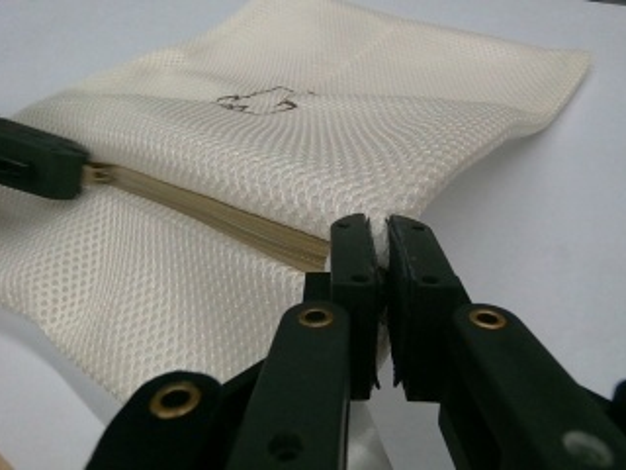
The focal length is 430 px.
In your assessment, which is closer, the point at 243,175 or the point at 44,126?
the point at 243,175

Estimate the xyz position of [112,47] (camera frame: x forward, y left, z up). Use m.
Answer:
(0.375, 0.172, 0.161)

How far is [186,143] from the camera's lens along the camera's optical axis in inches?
7.07

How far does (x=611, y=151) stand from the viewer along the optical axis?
227 millimetres

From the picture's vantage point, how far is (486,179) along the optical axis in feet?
0.735

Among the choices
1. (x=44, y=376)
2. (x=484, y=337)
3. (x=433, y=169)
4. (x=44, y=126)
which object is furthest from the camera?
(x=44, y=126)

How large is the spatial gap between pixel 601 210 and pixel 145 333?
215 mm

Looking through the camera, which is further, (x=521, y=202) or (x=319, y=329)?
(x=521, y=202)

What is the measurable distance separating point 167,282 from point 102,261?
39mm

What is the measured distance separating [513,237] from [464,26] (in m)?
0.226

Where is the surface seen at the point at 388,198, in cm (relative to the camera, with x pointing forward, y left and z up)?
(12.3, -2.2, 1.1)

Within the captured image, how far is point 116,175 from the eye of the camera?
205 millimetres

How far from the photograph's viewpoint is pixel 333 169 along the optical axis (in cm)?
14.7

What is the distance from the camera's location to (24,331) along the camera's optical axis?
0.195 metres

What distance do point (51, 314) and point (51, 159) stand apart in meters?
0.066

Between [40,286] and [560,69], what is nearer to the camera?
[40,286]

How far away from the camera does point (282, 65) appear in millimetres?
318

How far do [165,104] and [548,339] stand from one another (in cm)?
21.1

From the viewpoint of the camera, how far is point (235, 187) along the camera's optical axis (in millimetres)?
158

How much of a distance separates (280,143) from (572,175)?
15.8 centimetres

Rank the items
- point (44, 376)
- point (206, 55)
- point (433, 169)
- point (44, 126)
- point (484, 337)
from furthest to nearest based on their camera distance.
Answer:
point (206, 55)
point (44, 126)
point (44, 376)
point (433, 169)
point (484, 337)

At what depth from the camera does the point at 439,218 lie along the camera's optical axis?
21.0 centimetres

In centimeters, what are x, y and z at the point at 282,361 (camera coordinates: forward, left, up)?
(6.2, 0.4, -1.8)
